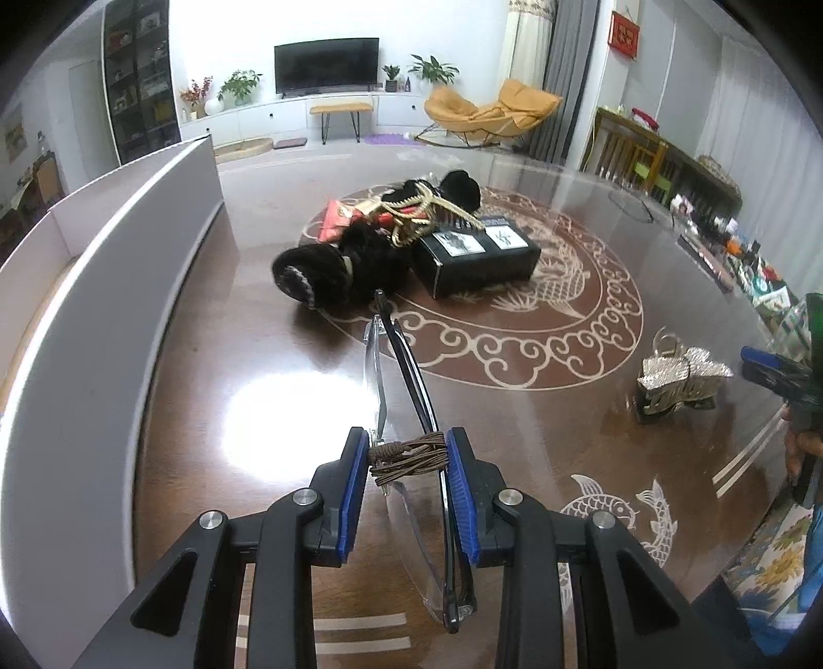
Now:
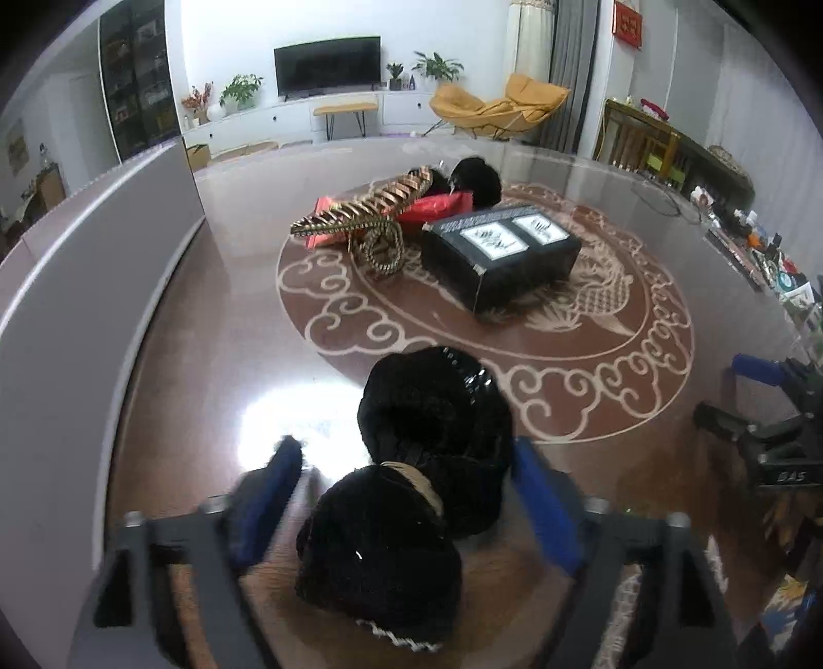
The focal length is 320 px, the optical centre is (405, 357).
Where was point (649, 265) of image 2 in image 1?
[609, 263]
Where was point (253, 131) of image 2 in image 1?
[249, 127]
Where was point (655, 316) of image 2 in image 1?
[607, 304]
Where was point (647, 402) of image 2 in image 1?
[591, 367]
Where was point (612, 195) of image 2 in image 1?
[585, 203]
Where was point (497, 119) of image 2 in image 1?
[489, 124]
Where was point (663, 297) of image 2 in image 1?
[617, 290]
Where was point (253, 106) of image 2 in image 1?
[250, 102]
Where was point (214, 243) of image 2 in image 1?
[233, 234]
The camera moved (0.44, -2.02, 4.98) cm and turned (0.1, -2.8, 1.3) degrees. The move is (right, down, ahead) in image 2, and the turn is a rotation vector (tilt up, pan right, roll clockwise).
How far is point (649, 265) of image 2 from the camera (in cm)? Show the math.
Match in image 1: (609, 263)
Lens distortion: too large to triangulate
Depth ≈ 22.2 cm
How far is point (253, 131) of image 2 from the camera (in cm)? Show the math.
Match in image 1: (249, 127)
Lens distortion: too large to triangulate
Depth ≈ 176.1 cm
